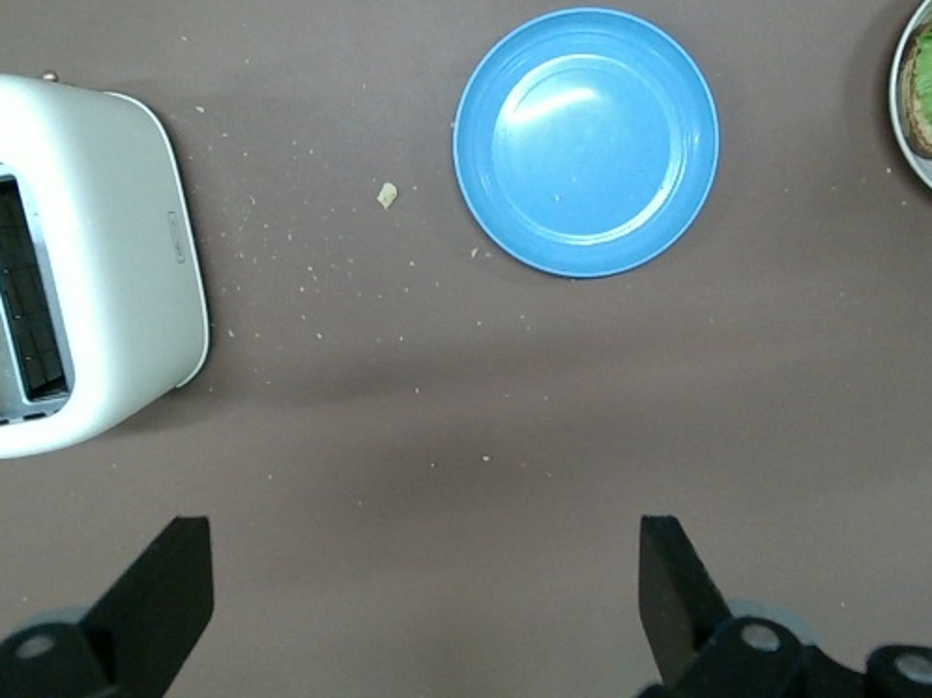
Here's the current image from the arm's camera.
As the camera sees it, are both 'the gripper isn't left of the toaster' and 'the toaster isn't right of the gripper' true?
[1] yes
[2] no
1
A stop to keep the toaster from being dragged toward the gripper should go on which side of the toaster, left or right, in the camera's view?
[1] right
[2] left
1
